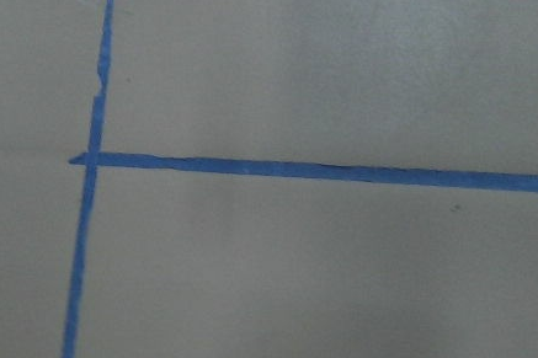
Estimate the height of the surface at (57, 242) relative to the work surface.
0 millimeters
